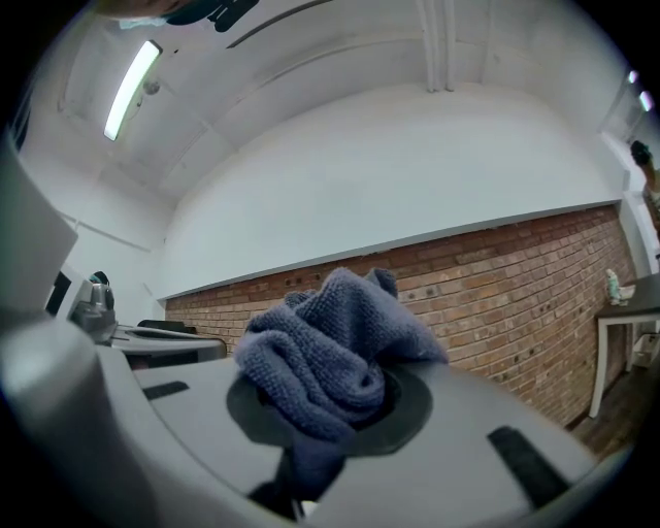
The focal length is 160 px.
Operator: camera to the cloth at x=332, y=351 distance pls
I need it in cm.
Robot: Somewhere near 6.2cm.
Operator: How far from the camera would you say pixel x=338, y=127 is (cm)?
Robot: I'd estimate 97.2cm.
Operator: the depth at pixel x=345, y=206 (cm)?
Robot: Roughly 74.0cm from the viewpoint.
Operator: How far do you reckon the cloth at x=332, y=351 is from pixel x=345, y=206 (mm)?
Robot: It comes to 751mm.
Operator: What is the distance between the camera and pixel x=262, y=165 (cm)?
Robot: The depth is 114.6cm.
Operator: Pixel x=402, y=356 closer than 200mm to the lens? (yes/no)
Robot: yes
